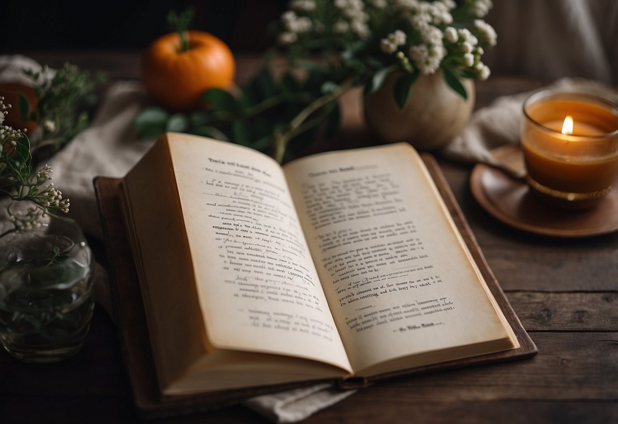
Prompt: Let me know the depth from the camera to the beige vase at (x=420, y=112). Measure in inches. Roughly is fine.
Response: 29 in

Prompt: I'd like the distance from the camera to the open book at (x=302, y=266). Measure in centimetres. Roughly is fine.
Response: 62 cm

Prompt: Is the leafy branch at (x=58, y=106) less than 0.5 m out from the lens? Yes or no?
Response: No

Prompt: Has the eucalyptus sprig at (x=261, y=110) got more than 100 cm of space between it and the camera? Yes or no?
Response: No

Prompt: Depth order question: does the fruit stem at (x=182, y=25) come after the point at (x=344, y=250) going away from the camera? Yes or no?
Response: Yes

